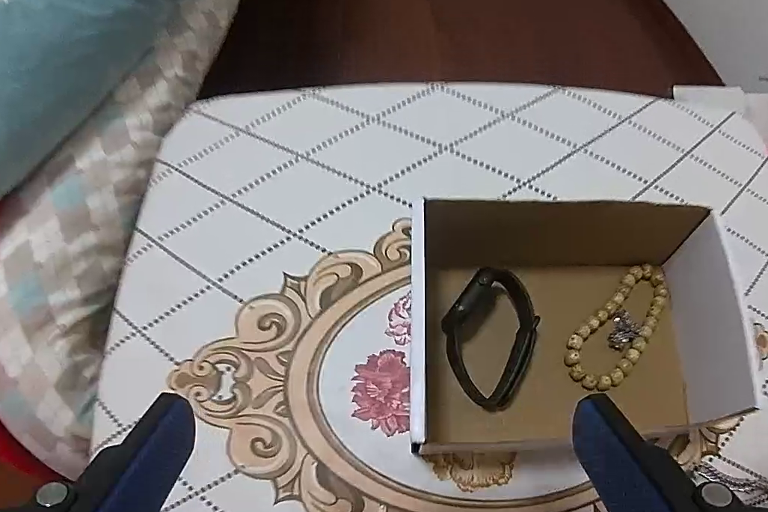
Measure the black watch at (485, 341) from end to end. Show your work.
Real size ~ 6.9 cm
Edge pixels: (462, 389), (517, 277)
Apparent size = sqrt((517 - 462)**2 + (389 - 277)**2) = 125 px
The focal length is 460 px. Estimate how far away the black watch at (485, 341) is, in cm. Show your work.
Distance from the camera = focal length * real size / apparent size = 460 * 6.9 / 125 = 25.4 cm
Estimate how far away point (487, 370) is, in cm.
25.1
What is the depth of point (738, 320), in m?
0.18
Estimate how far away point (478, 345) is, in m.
0.26
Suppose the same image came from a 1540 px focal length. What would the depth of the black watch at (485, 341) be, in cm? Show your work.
Distance from the camera = focal length * real size / apparent size = 1540 * 6.9 / 125 = 85.0 cm
